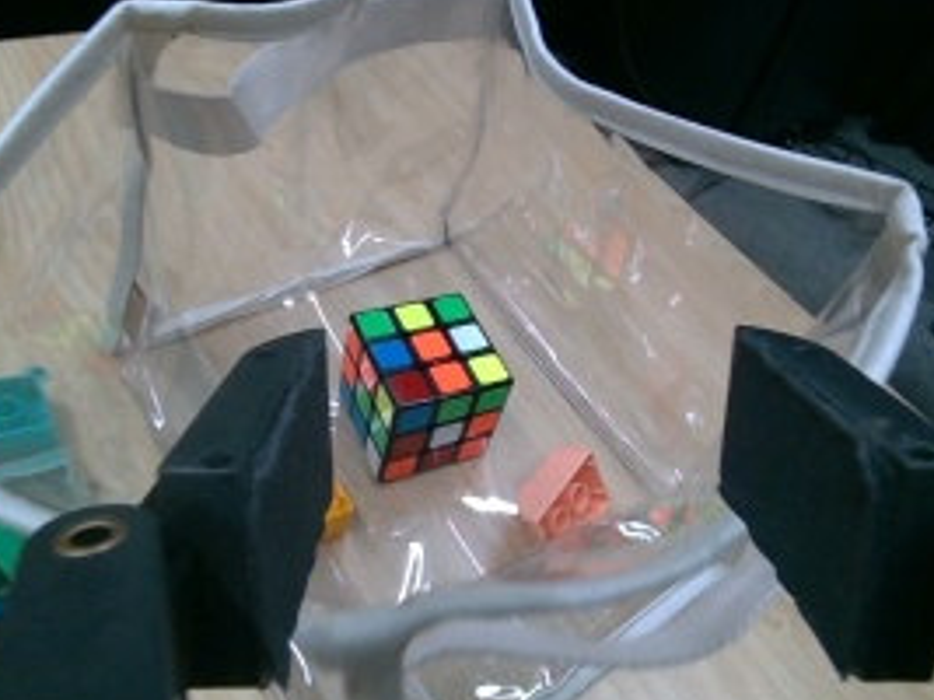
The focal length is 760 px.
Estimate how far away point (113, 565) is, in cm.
6.1
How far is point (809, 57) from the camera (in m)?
1.59
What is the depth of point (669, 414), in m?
0.41
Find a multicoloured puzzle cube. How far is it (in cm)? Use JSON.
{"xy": [425, 376], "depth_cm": 31.8}
